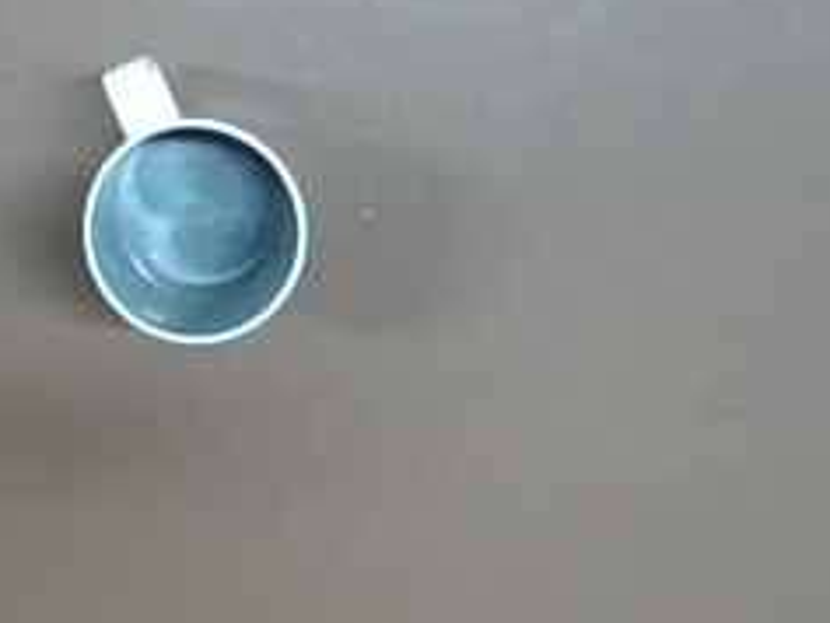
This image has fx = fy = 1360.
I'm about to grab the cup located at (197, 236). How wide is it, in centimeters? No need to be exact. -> 9 centimeters
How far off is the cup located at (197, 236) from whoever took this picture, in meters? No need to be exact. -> 0.58 meters
